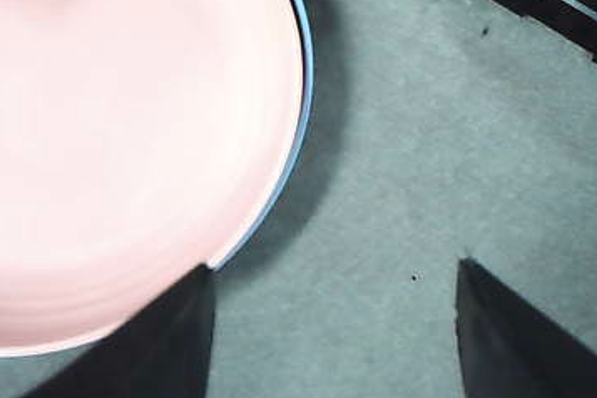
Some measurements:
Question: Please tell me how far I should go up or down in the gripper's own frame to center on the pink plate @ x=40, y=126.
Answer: down 0.050 meters

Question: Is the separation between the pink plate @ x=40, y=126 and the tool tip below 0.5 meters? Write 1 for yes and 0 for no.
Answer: 1

